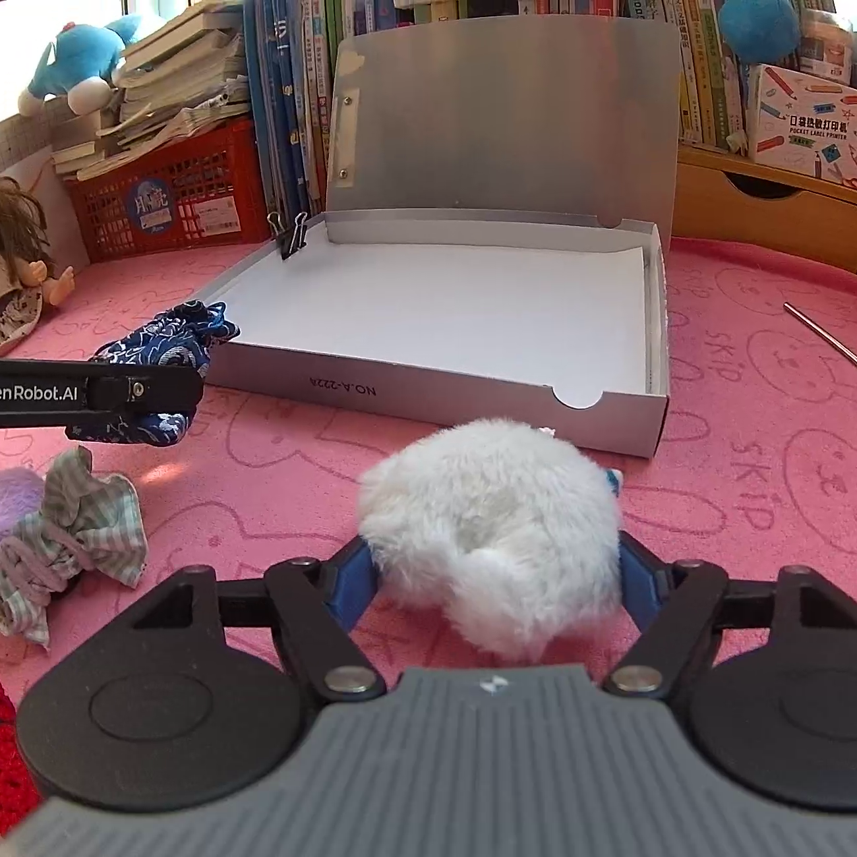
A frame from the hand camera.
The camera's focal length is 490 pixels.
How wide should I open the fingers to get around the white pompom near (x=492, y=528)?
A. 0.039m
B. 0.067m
B

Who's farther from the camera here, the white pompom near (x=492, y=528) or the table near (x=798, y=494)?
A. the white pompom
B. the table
B

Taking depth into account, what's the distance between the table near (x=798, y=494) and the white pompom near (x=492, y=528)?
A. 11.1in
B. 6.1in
B

